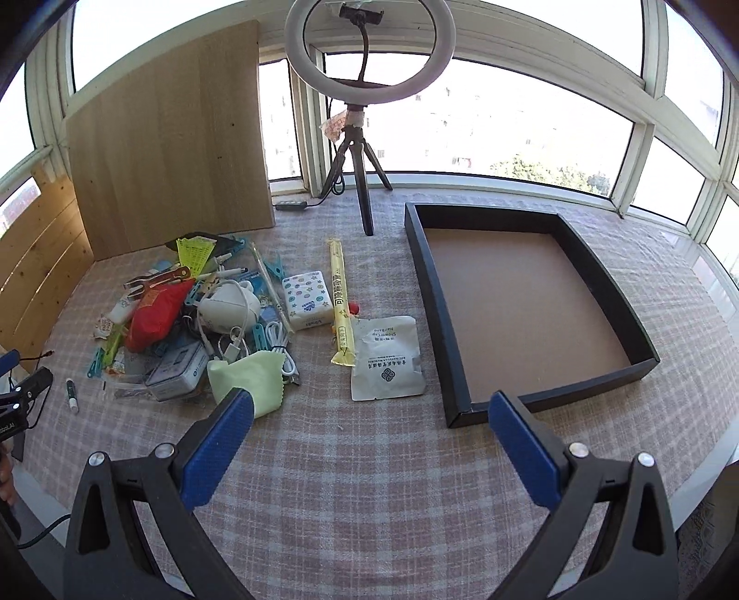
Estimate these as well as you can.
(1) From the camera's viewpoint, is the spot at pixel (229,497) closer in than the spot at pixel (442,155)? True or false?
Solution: true
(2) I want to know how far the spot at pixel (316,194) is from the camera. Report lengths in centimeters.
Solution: 56.5 centimeters
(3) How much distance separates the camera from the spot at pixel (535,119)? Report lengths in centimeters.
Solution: 47.9 centimeters
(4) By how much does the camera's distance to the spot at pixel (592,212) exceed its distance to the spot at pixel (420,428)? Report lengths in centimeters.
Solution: 32.1 centimeters
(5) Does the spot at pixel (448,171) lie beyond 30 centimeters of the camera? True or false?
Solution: true
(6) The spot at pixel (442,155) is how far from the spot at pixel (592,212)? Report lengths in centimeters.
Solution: 46.3 centimeters
